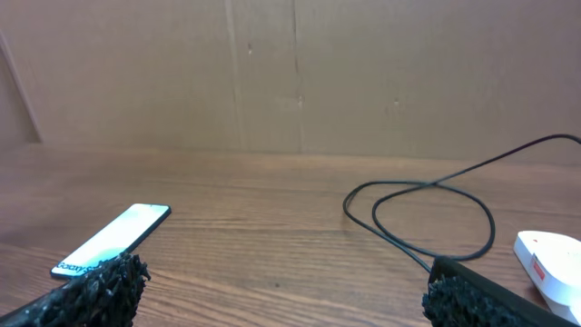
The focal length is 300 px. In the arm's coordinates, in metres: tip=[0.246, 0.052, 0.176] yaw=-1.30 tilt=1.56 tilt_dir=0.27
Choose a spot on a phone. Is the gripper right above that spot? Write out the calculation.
Phone: at (118, 239)
Where the gripper would land: below the picture
Error right in the picture: about -0.254 m
Error up in the picture: about 0.255 m
Picture right, in the arm's axes = (cos(yaw), sin(yaw)) = (cos(-1.30), sin(-1.30)) = (0.267, -0.964)
Picture up, in the arm's axes = (-sin(yaw), cos(yaw)) = (0.964, 0.267)
Move = error right * picture right + error up * picture up = -0.254 * (0.267, -0.964) + 0.255 * (0.964, 0.267) = (0.178, 0.313) m
Goal = tip + move = (0.246, 0.052) + (0.178, 0.313) = (0.424, 0.365) m
Length of the move = sqrt(0.178^2 + 0.313^2) = 0.360 m
Lined up (within 0.02 m)? 0.360 >= 0.02, so no
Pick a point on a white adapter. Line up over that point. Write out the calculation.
White adapter: at (541, 255)
Where the gripper would land: below the picture
Error right in the picture: about 0.229 m
Error up in the picture: about 0.142 m
Picture right, in the arm's axes = (cos(yaw), sin(yaw)) = (cos(-1.30), sin(-1.30)) = (0.267, -0.964)
Picture up, in the arm's axes = (-sin(yaw), cos(yaw)) = (0.964, 0.267)
Move = error right * picture right + error up * picture up = 0.229 * (0.267, -0.964) + 0.142 * (0.964, 0.267) = (0.198, -0.183) m
Goal = tip + move = (0.246, 0.052) + (0.198, -0.183) = (0.444, -0.131) m
Length of the move = sqrt(0.198^2 + (-0.183)^2) = 0.270 m
Lined up before moving (within 0.02 m)? 0.270 >= 0.02, so no
